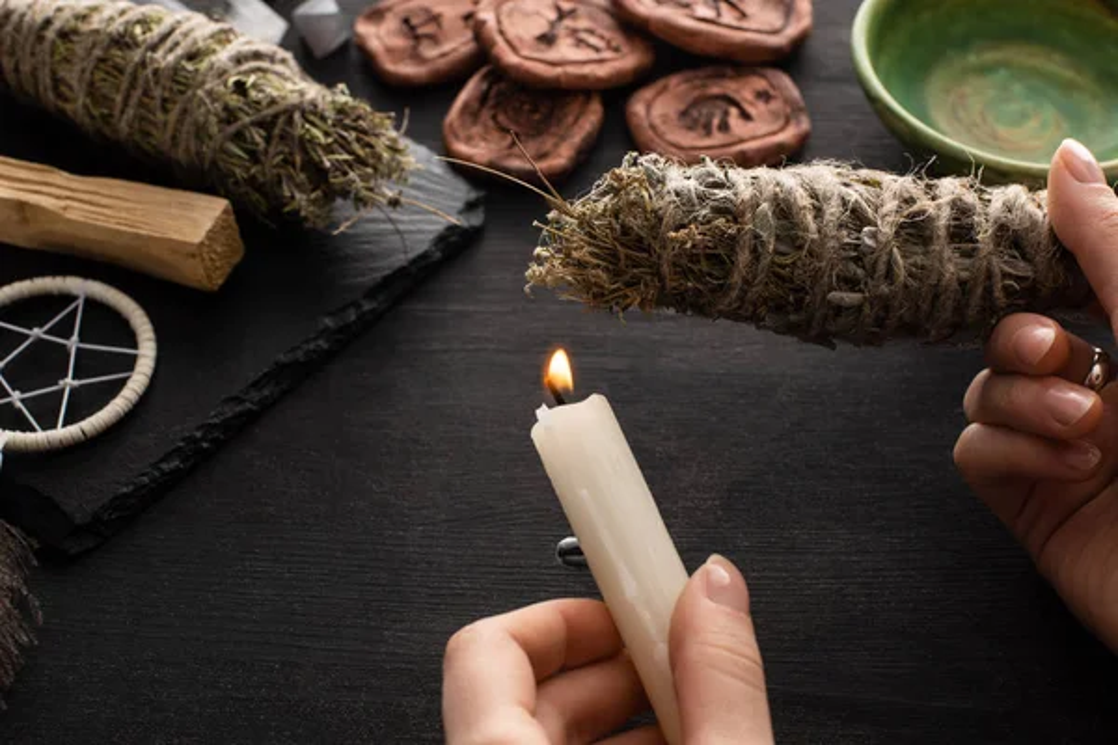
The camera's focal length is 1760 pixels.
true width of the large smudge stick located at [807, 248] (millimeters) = 47
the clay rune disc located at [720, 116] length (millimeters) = 66
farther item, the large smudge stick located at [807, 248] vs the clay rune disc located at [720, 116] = clay rune disc
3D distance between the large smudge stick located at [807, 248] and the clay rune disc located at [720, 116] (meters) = 0.179
